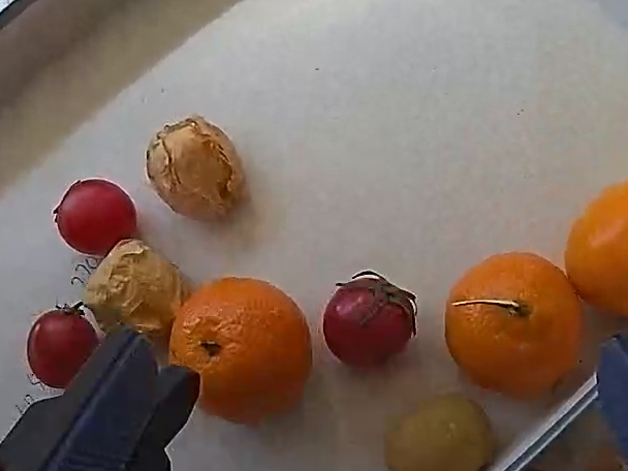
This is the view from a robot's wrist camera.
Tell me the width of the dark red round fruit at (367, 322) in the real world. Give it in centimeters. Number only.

2.3

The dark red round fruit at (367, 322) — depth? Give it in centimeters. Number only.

15.6

